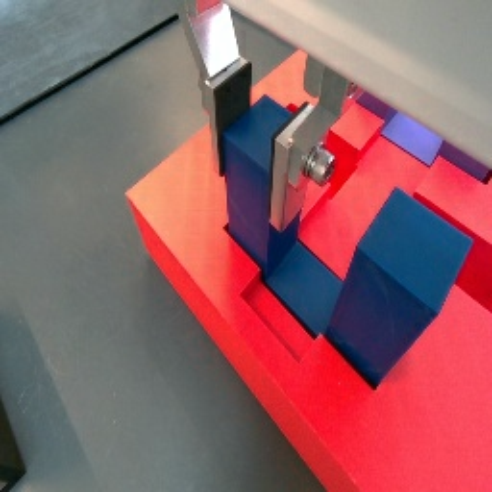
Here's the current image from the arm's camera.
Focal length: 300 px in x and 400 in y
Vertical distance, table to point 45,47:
2.8 cm.
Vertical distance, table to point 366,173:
4.4 cm.
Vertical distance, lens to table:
19.8 cm.
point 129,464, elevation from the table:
0.0 cm.
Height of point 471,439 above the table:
5.5 cm.
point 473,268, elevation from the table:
3.6 cm.
